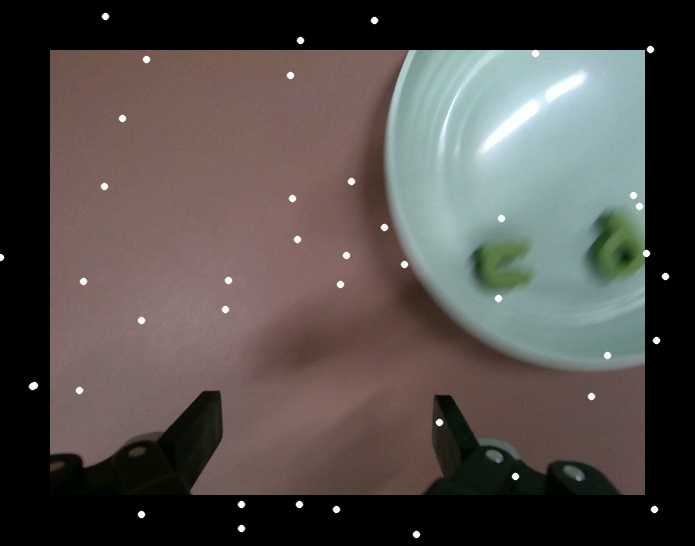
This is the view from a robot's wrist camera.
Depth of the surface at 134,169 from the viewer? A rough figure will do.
19 cm
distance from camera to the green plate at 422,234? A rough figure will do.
18 cm
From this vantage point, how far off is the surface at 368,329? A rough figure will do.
20 cm
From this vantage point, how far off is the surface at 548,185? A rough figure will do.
19 cm
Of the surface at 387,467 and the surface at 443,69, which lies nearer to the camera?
The surface at 443,69
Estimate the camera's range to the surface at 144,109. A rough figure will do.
19 cm
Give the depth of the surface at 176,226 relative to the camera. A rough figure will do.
19 cm
